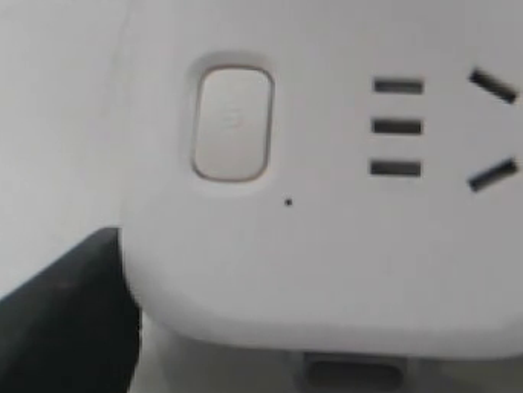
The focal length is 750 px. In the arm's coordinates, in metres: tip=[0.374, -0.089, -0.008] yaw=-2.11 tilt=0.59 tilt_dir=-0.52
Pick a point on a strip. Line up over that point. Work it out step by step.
Strip: at (355, 236)
Where the gripper would land: (362, 310)
Offset right in the picture ~ -0.001 m
Offset up in the picture ~ 0.010 m
Picture right, in the arm's axes = (cos(yaw), sin(yaw)) = (cos(-2.11), sin(-2.11)) = (-0.513, -0.858)
Picture up, in the arm's axes = (-sin(yaw), cos(yaw)) = (0.858, -0.513)
Move = offset right * picture right + offset up * picture up = -0.001 * (-0.513, -0.858) + 0.010 * (0.858, -0.513) = (0.009, -0.004) m
New position = tip + move = (0.374, -0.089) + (0.009, -0.004) = (0.383, -0.093) m
Distance to move = sqrt(0.009**2 + (-0.004)**2) = 0.010 m
Lined up to begin with (within 0.02 m)? 0.010 < 0.02, so yes
